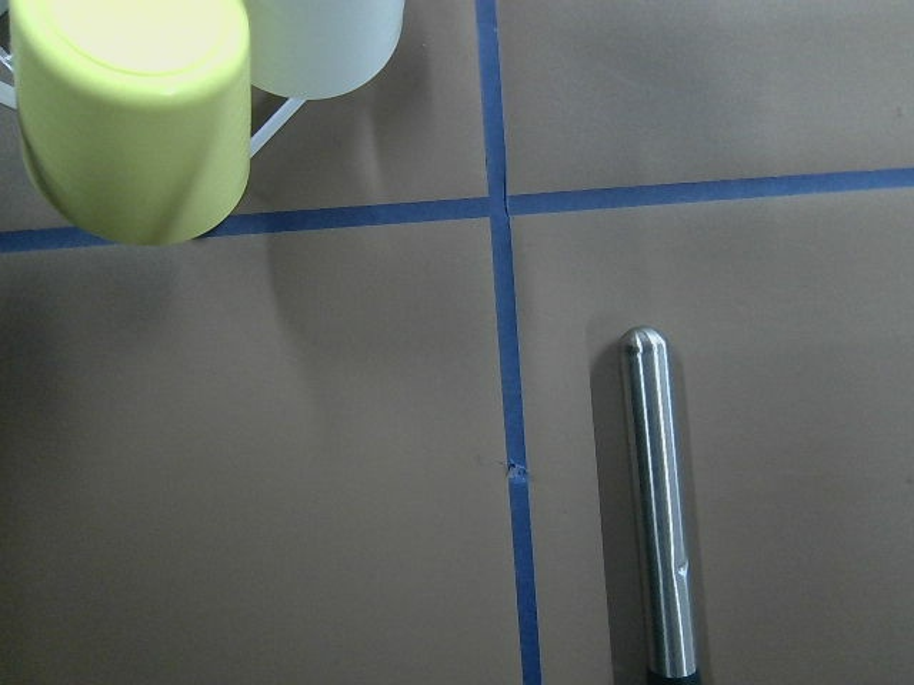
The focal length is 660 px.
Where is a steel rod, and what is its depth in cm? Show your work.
Pixel: (660, 514)
Endpoints: (640, 508), (681, 504)
Apparent size = √((681 − 640)² + (508 − 504)²) = 41 px
Physical size ≈ 2.0 cm
Distance from the camera = focal length × physical size / apparent size = 660 × 2.0 / 41 = 32.2 cm
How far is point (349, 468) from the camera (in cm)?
33.1
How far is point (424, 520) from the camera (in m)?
0.335
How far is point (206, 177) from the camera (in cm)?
20.9
